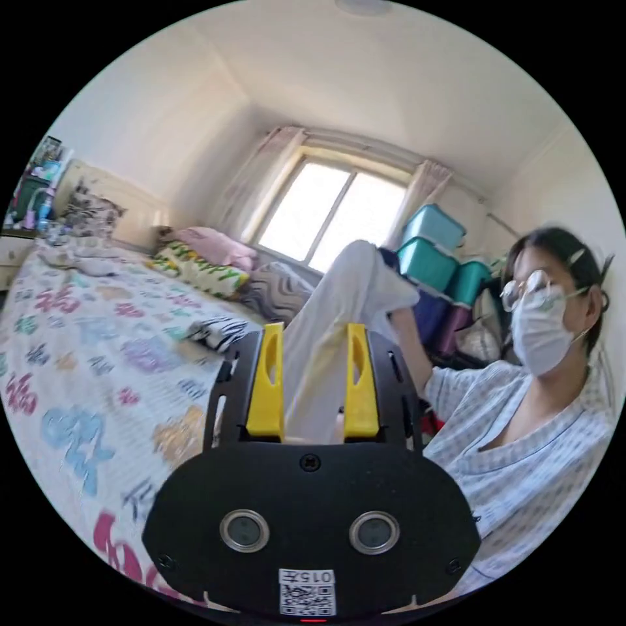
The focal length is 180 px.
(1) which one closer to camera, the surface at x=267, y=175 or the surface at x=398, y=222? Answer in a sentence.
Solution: Comparing the surface at x=267, y=175 with the surface at x=398, y=222, the nearer to the camera is the surface at x=398, y=222.
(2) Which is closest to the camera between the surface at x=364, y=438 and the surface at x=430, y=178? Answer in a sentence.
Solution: Between the surface at x=364, y=438 and the surface at x=430, y=178, the one more in the foreground is the surface at x=364, y=438.
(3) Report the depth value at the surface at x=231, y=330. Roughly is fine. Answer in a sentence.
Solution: The distance from the camera to the surface at x=231, y=330 is 58 cm.
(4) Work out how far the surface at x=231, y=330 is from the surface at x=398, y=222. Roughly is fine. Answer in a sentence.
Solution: distance from the surface at x=231, y=330 to the surface at x=398, y=222 is roughly 158 cm
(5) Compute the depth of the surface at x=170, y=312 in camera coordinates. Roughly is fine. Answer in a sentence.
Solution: In camera coordinates, the surface at x=170, y=312 has a depth of 63 cm.
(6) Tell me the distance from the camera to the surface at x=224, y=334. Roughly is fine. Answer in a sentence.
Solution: Seen from the camera, the surface at x=224, y=334 lies at a depth of 55 cm.
